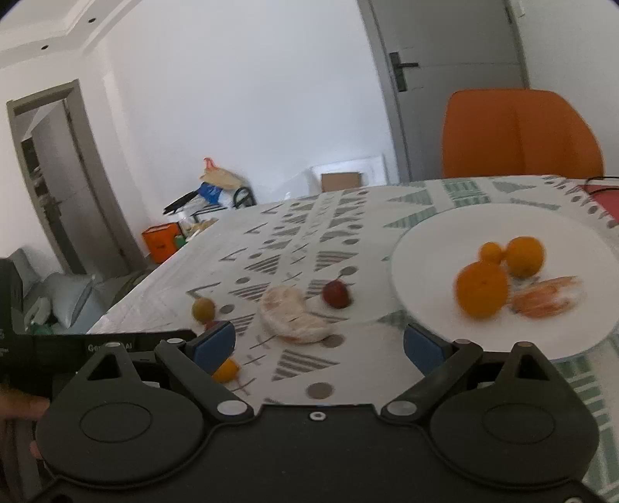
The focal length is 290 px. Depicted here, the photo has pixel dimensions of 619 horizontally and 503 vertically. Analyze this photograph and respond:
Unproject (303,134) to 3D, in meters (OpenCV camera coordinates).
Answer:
(-0.088, -0.755, 1.685)

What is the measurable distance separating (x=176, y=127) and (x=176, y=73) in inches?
17.33

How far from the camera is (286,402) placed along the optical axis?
18.1cm

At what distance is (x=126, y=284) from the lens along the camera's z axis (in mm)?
2249

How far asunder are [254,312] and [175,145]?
7.152ft

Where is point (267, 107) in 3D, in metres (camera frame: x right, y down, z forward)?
(-0.320, -0.942, 1.647)

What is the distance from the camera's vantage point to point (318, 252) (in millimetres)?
344

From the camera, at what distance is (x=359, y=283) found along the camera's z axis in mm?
277

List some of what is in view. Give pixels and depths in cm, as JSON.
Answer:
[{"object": "white plate", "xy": [445, 232], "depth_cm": 26.5}]

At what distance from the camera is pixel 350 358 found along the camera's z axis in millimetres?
203

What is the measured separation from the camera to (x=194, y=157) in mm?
1976

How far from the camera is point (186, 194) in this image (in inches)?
83.13

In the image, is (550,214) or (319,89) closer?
(550,214)

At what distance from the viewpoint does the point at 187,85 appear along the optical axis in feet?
5.48

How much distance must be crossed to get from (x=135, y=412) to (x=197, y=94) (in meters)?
2.19

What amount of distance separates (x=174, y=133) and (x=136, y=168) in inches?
24.76

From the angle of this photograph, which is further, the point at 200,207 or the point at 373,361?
the point at 200,207

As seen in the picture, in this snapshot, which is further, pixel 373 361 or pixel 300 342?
pixel 300 342
